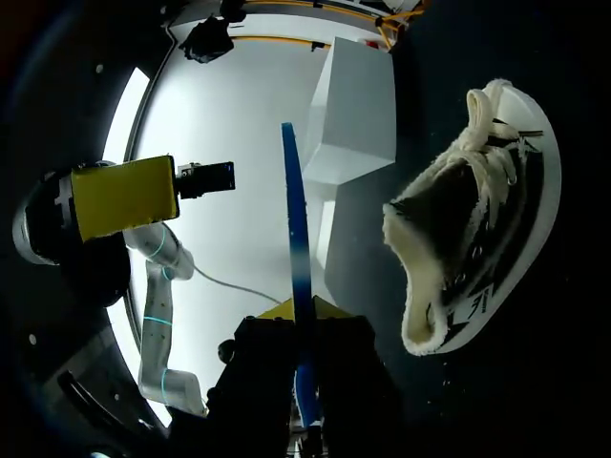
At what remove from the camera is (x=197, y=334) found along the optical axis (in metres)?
1.609

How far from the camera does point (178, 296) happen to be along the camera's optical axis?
61.57 inches

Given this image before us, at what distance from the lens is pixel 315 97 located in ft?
1.956

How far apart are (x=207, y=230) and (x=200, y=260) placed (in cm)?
27.7

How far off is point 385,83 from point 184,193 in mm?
412

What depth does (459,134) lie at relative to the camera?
0.559ft

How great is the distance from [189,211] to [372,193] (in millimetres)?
1575

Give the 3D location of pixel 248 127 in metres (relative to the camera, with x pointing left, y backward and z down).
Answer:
(0.479, -1.471, -0.819)

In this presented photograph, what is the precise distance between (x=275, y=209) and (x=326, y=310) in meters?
1.536

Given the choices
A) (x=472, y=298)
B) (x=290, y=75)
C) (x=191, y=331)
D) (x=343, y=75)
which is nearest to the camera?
(x=472, y=298)

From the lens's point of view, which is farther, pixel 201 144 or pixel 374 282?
pixel 201 144

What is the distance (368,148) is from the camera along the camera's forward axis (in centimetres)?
32.2

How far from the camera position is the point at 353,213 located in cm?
52.3

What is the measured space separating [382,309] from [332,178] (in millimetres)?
402

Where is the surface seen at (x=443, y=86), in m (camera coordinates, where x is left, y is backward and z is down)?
(-0.193, -0.182, -0.199)

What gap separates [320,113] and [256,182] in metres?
1.015

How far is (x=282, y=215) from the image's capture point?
1610mm

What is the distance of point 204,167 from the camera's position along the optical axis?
13.1cm

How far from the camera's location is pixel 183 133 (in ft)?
4.588

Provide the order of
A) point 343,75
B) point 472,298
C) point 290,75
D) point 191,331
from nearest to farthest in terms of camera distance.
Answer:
point 472,298 < point 343,75 < point 290,75 < point 191,331

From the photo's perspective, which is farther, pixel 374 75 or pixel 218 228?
pixel 218 228

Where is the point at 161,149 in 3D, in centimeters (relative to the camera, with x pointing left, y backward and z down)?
(132.3, -138.9, -70.7)
